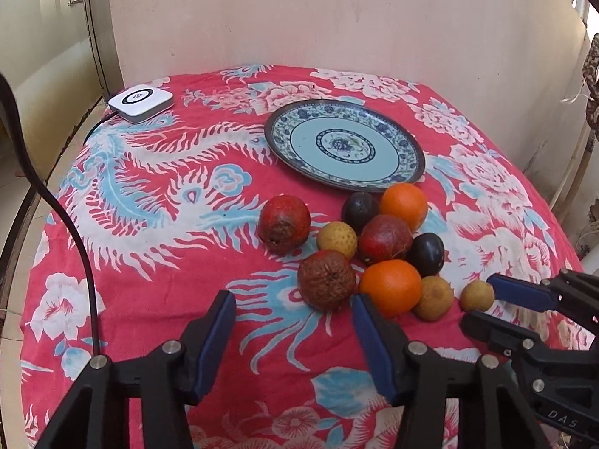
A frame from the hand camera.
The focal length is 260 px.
Question: In this wrist photo, which way must the orange at (x=391, y=283) be shifted sideways to sit at the horizontal centre?
Answer: Left.

Question: When the blue patterned plate at (x=344, y=145) is the comparison point, does the orange at (x=391, y=283) sit farther from the camera or closer to it?
Answer: Closer.

Question: Is the wrinkled brown fruit at (x=327, y=281) under 5.8 centimeters wide? (Y/N)
Answer: Y.

Question: The small yellow fruit at (x=337, y=235) needs to end up where the wrinkled brown fruit at (x=327, y=281) is; how far left/right, up/down and forward/back should it go by the camera's axes?
Answer: Left by 0.8 centimeters, down by 2.1 centimeters and back by 2.3 centimeters.

Question: Image-space vertical direction needed to move the blue patterned plate at (x=344, y=145) onto the small yellow fruit at (x=337, y=235): up or down?
Answer: Down.

Question: On the screen, to get to the blue patterned plate at (x=344, y=145), which vertical direction does the orange at (x=391, y=283) need to take?
Answer: Up.

